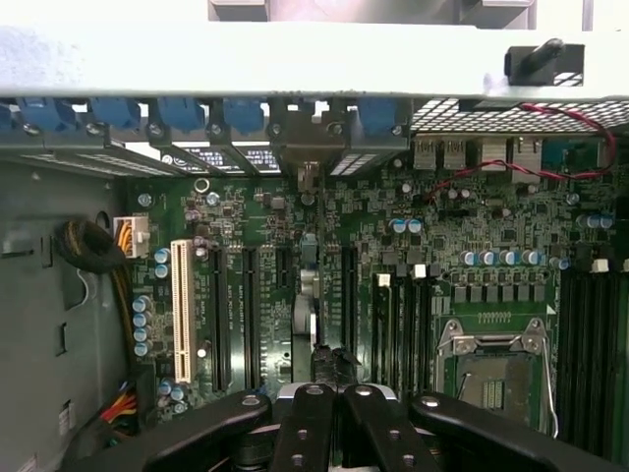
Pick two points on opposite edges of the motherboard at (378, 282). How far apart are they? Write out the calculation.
True span ≈ 31.0 cm
Edges: (134, 273), (618, 292)
Span in the image = √((618 − 134)² + (292 − 273)²) = 484 px
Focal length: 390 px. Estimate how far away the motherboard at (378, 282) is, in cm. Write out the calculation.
Distance = focal length × true span ÷ span in the image = 390 × 31.0 ÷ 484 = 25.0 cm
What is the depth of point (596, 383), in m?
0.255
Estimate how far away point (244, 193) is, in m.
0.239
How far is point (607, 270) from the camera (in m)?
0.233
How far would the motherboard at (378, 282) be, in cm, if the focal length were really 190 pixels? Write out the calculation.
Distance = focal length × true span ÷ span in the image = 190 × 31.0 ÷ 484 = 12.2 cm
